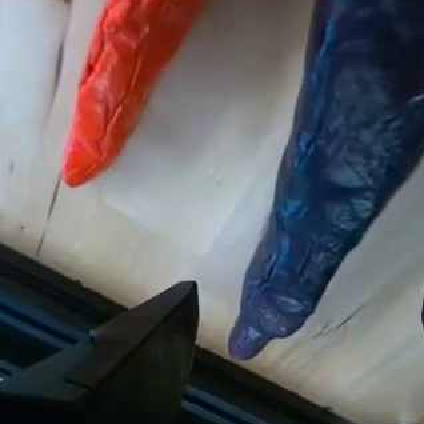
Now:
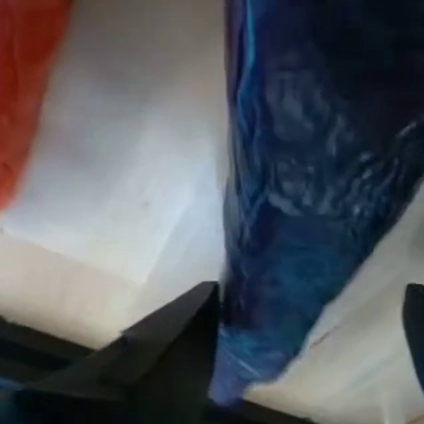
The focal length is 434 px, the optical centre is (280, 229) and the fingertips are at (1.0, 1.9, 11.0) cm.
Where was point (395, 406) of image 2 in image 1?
[410, 401]
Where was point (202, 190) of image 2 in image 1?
[262, 173]
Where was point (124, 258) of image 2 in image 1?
[191, 230]
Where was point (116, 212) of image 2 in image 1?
[192, 189]
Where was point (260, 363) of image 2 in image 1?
[284, 316]
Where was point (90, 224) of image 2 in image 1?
[169, 198]
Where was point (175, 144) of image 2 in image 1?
[245, 134]
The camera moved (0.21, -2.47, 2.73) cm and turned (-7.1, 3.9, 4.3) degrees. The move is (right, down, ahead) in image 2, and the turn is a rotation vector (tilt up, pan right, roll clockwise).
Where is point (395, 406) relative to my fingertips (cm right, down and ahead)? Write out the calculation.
In image 1: (410, 401)
Lens distortion: small
Corrected for the turn = (410, 401) rotated by (7.1, -3.9, -4.3) degrees = (384, 331)
Parallax in y = 331 - 406 = -75 px
Pixels from centre = 331 - 229 = 102 px
Depth = (focal length * move down - pixels from centre * move ahead) / parallax = (434 * (-2.47) - 102 * 2.73) / (-75) = (-1071.98 - 278.46) / (-75) = -1350.44 / (-75) = 18.0 cm
Right of the camera = (x - centre x) * depth / focal length = (395 - 280) * 18.0 / 434 = 4.8 cm
Down from the camera = (y - centre y) * depth / focal length = (406 - 229) * 18.0 / 434 = 7.3 cm
From the fingertips = (right, down, depth) - fingertips = (4.8, 7.3, 18.0) - (1.0, 1.9, 11.0) = (3.8, 5.4, 7.0) cm
Between the fingers? no
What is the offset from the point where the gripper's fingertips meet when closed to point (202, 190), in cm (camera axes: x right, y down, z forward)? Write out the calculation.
In image 1: (262, 173)
Lens distortion: small
Corrected for the turn = (262, 173) rotated by (7.1, -3.9, -4.3) degrees = (225, 119)
Parallax in y = 119 - 190 = -71 px
Pixels from centre = 119 - 229 = -110 px
Depth = (focal length * move down - pixels from centre * move ahead) / parallax = (434 * (-2.47) - (-110) * 2.73) / (-71) = (-1071.98 - (-300.3)) / (-71) = -771.68 / (-71) = 10.9 cm
Right of the camera = (x - centre x) * depth / focal length = (202 - 280) * 10.9 / 434 = -2.0 cm
Down from the camera = (y - centre y) * depth / focal length = (190 - 229) * 10.9 / 434 = -1.0 cm
From the fingertips = (right, down, depth) - fingertips = (-2.0, -1.0, 10.9) - (1.0, 1.9, 11.0) = (-3.0, -2.9, -0.1) cm
Between the fingers? no
